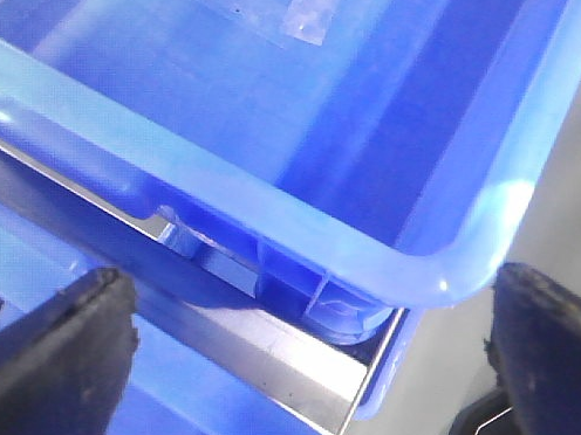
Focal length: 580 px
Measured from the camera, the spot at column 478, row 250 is 7.0 in away.
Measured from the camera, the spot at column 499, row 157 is 7.4 in away.
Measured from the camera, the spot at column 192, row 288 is 13.0 in away.
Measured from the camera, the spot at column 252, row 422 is 6.3 in away.
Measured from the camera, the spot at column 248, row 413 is 6.4 in away.
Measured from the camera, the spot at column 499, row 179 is 7.3 in away.
